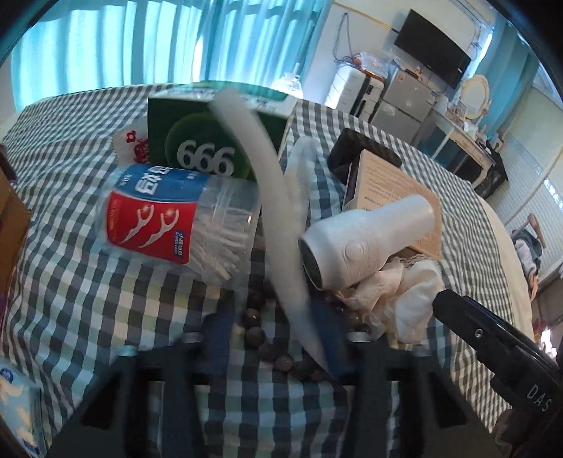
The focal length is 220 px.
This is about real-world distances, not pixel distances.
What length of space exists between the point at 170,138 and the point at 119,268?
8.4cm

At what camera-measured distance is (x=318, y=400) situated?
0.096 m

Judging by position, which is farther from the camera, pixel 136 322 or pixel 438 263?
pixel 438 263

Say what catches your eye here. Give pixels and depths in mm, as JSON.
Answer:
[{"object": "white tube", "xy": [282, 226], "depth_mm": 102}]

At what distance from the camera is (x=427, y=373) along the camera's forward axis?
5.1 centimetres

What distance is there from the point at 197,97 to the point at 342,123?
9.18 inches

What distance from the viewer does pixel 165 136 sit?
0.099 m

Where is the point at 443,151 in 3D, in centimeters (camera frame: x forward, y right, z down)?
(130.4, 145.8, -76.7)

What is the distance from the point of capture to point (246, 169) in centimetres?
11.3

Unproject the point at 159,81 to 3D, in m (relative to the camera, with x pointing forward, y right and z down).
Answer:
(0.998, -0.754, -1.061)

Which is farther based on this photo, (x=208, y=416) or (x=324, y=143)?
(x=324, y=143)

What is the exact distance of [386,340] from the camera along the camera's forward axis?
0.121m

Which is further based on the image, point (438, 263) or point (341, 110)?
point (341, 110)

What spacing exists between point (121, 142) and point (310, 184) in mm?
152

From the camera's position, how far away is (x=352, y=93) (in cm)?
105.3

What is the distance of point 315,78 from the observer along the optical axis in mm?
1282

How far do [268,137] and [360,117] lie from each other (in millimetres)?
1443

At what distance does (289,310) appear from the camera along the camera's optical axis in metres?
0.106
